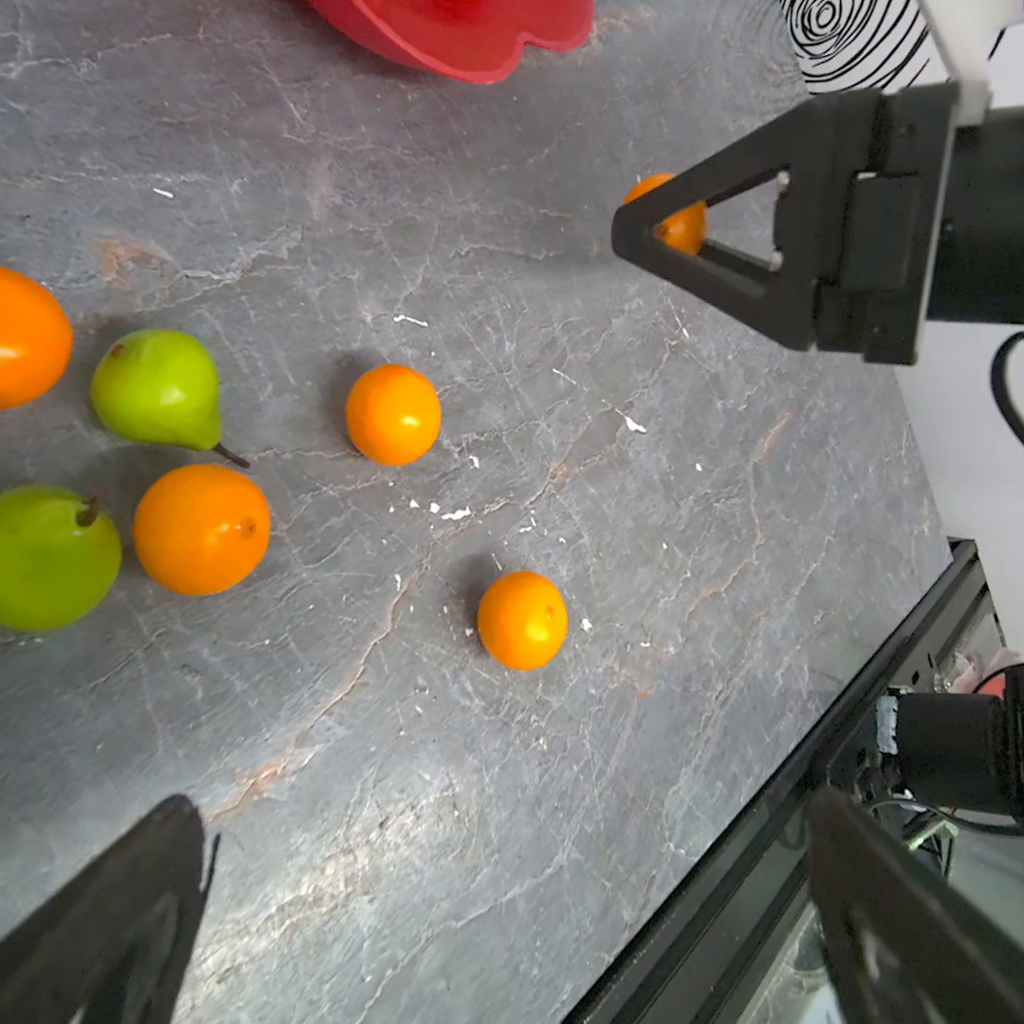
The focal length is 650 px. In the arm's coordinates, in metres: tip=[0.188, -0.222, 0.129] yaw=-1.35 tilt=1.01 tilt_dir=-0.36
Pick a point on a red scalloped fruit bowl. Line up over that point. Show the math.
Red scalloped fruit bowl: pixel (491, 23)
Where the gripper would land: (224, 751)
Gap right in the picture ≈ 0.069 m
Gap up in the picture ≈ 0.274 m
Picture right, in the arm's axes = (cos(yaw), sin(yaw)) = (cos(-1.35), sin(-1.35)) = (0.219, -0.976)
Picture up, in the arm's axes = (-sin(yaw), cos(yaw)) = (0.976, 0.219)
Move = gap right × picture right + gap up × picture up = 0.069 × (0.219, -0.976) + 0.274 × (0.976, 0.219) = (0.283, -0.007) m
Target = tip + move = (0.188, -0.222) + (0.283, -0.007) = (0.471, -0.229) m
Length of the move = √(0.283² + (-0.007)²) = 0.283 m
Lined up to begin with (within 0.02 m)? 0.283 ≥ 0.02, so no
